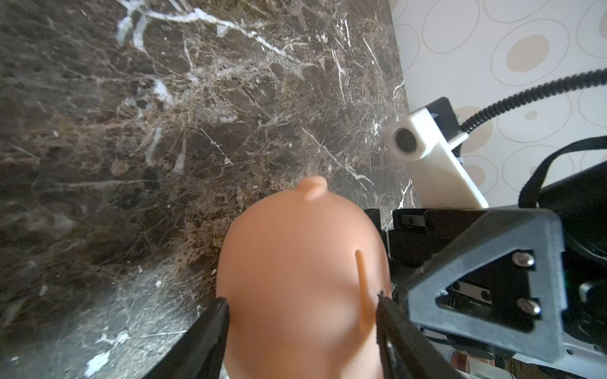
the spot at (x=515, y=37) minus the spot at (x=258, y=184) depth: 0.23m.
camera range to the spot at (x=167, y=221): 0.14m.
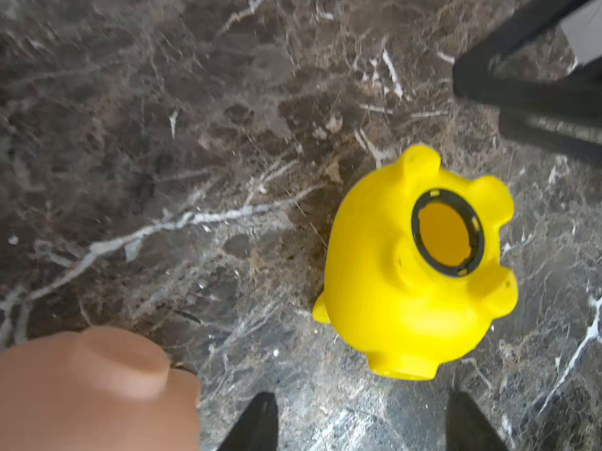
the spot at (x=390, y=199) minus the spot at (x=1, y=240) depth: -0.04m.
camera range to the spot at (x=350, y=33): 0.28m.
